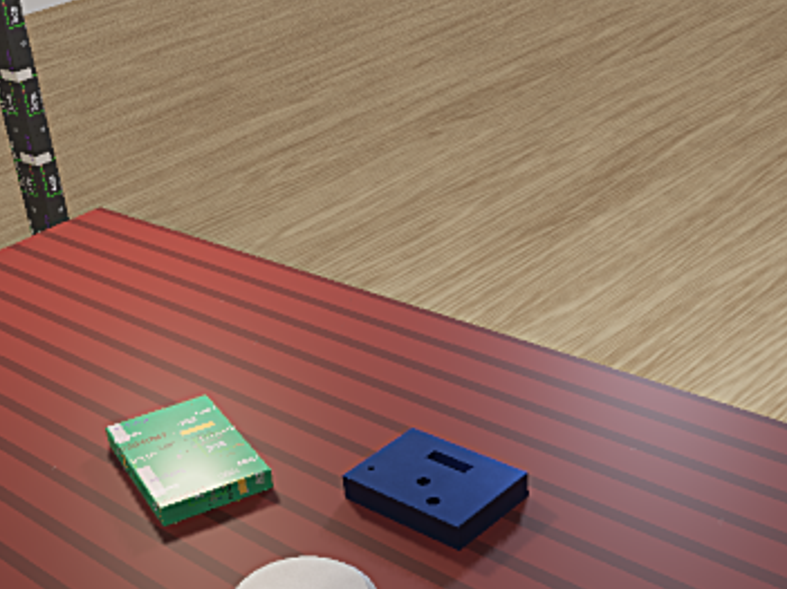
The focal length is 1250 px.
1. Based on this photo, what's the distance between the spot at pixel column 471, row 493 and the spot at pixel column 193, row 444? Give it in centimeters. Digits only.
19.8
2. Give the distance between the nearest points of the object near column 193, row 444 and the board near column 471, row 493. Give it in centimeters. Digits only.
5.0
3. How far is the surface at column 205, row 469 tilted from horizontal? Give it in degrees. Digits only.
0
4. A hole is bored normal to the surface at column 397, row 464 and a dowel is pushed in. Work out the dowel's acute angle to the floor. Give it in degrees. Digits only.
90
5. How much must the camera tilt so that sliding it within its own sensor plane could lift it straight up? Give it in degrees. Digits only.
26
